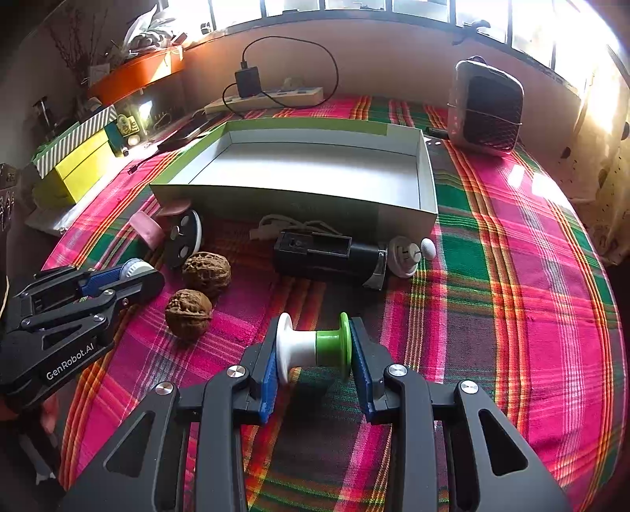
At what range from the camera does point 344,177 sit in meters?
0.214

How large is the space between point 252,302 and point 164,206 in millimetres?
126

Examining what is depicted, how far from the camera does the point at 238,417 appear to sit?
6.5cm

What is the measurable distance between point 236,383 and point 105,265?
213mm

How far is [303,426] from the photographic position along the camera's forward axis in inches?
3.84

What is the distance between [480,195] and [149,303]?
1.008 ft

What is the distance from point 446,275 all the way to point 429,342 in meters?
0.050

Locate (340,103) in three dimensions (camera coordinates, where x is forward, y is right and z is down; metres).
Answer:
(0.393, 0.053, -0.310)

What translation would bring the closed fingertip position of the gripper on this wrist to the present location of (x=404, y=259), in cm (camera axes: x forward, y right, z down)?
(0.6, 5.2, -3.9)

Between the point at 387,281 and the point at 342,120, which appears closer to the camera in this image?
the point at 387,281

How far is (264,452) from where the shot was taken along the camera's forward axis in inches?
3.51

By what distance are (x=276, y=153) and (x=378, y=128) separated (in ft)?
0.389

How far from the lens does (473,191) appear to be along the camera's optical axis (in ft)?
0.653

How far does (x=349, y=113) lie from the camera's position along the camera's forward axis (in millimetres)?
347

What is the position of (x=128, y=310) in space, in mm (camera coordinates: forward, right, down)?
(142, -141, 36)

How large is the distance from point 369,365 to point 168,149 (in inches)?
16.85

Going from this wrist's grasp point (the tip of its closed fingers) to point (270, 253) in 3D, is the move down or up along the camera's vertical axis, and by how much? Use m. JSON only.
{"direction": "up", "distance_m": 0.044}

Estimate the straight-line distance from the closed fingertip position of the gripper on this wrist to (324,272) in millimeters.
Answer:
34

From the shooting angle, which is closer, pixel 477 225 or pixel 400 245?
pixel 400 245

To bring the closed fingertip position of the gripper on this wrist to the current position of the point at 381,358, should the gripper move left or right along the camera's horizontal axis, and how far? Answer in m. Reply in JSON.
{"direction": "right", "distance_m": 0.025}

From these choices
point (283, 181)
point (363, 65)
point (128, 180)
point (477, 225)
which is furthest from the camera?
point (363, 65)

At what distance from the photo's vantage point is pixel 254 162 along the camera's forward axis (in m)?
0.246

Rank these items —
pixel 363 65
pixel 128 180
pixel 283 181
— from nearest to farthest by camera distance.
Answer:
pixel 283 181 → pixel 128 180 → pixel 363 65

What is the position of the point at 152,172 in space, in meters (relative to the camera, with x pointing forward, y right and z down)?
(0.282, -0.238, -0.135)

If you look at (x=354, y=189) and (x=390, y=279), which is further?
(x=354, y=189)

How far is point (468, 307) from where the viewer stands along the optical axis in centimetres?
12.8

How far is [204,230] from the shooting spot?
0.609 feet
